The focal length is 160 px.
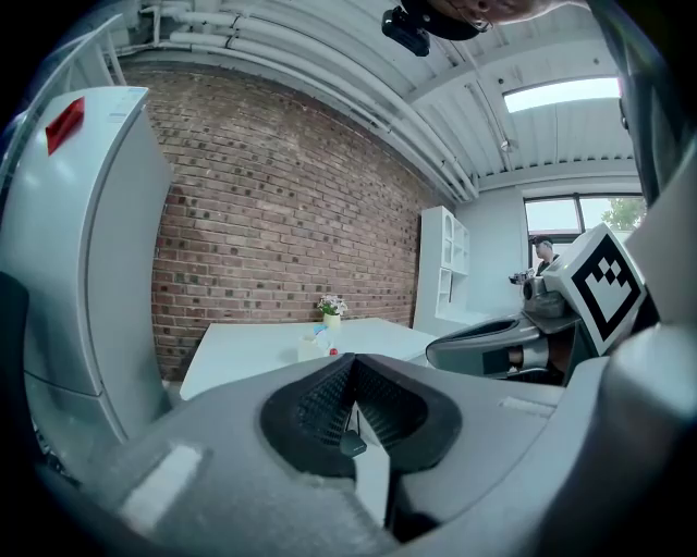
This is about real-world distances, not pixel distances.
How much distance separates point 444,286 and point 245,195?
1.854 meters

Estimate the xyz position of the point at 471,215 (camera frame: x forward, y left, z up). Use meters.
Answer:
(2.177, -1.904, 0.949)

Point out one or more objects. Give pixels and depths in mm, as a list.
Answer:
- box [313, 348]: 496 mm

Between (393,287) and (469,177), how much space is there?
2.341 metres

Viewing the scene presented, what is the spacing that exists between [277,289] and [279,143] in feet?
3.126

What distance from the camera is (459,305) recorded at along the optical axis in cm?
201.6

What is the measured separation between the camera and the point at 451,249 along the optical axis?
1.598 metres

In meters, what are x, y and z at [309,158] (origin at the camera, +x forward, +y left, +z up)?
(0.982, 0.282, 0.818)

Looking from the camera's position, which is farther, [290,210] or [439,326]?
[439,326]

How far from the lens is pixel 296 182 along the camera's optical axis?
3.114ft

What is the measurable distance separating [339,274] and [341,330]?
401 millimetres

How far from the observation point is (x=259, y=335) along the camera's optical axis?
0.705 metres

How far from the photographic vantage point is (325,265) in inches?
43.62

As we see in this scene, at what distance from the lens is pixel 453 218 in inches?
64.95

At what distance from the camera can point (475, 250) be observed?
6.871 ft

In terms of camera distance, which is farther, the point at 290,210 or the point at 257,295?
the point at 290,210

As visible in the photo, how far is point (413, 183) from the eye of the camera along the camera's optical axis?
5.564ft
